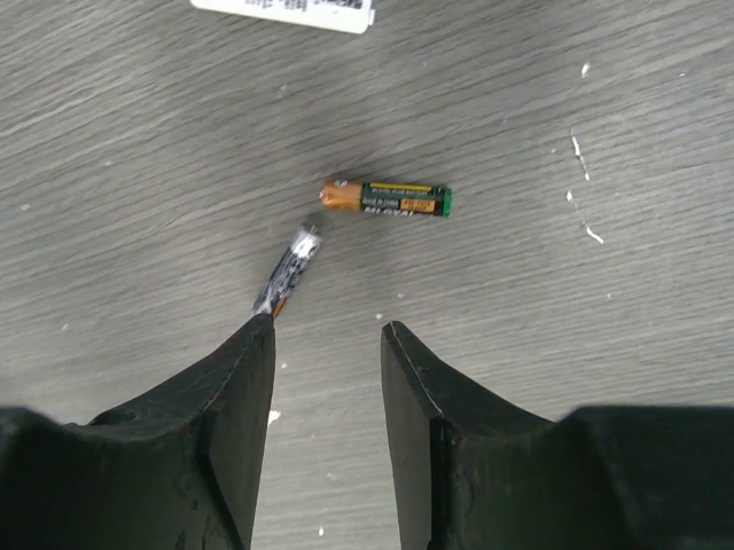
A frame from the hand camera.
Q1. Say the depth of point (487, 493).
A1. 5.4 centimetres

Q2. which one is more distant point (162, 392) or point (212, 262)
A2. point (212, 262)

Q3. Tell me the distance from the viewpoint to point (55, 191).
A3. 18.7 centimetres

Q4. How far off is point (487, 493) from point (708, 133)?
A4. 14.8 centimetres

